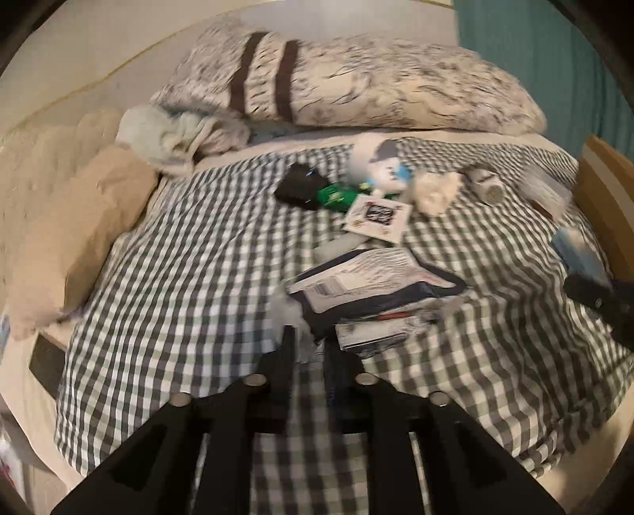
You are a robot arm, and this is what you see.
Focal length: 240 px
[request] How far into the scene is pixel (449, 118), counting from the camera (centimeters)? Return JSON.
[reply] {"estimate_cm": 40.8}
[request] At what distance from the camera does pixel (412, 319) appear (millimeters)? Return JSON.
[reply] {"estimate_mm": 144}
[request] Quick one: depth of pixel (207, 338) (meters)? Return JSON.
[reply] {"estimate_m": 0.198}
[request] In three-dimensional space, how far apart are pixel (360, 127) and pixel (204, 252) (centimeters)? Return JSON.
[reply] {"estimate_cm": 46.2}
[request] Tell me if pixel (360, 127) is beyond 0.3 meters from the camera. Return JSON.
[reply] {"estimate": true}
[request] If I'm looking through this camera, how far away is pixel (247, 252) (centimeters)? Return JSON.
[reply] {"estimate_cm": 26.5}
